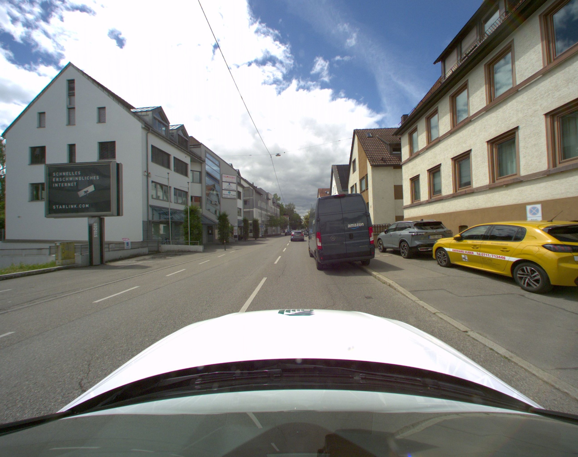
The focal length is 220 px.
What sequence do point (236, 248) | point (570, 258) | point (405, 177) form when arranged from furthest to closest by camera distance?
1. point (236, 248)
2. point (405, 177)
3. point (570, 258)

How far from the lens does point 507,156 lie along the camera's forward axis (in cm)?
764

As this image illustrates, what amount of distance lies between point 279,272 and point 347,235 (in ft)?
9.18

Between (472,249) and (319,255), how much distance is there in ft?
14.1

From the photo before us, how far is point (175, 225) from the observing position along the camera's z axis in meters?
22.3

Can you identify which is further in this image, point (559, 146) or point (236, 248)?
point (236, 248)

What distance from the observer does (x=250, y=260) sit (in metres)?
11.9

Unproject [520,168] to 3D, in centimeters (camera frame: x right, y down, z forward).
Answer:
(722, -183, 688)

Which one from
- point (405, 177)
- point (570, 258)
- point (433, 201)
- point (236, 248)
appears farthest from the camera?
point (236, 248)

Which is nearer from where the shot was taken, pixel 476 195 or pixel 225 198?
pixel 476 195

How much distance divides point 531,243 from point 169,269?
1203 centimetres

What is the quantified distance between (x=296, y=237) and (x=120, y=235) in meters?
18.6

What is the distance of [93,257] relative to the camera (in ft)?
36.6

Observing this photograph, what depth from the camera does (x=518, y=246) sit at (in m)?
4.70

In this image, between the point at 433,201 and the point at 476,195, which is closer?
the point at 476,195

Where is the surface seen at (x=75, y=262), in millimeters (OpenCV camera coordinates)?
(-11104, 1780, 11039)

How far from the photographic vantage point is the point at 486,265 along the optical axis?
5.52 meters

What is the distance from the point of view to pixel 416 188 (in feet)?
44.0

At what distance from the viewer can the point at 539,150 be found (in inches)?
250

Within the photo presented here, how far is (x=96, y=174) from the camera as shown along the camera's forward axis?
11.4m

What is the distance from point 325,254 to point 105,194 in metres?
11.8

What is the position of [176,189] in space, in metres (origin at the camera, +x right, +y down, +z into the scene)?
(-12.27, -3.94, 22.79)

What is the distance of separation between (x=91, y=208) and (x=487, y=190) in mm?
18110
